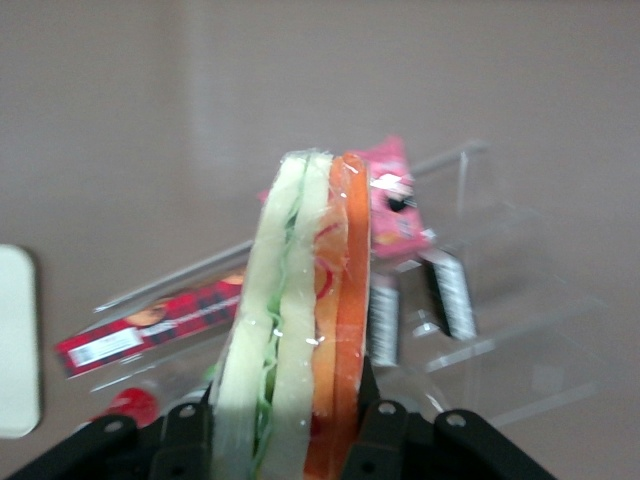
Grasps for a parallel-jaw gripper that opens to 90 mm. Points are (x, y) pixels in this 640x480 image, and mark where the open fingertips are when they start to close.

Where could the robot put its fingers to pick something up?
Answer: [[417, 296], [468, 284]]

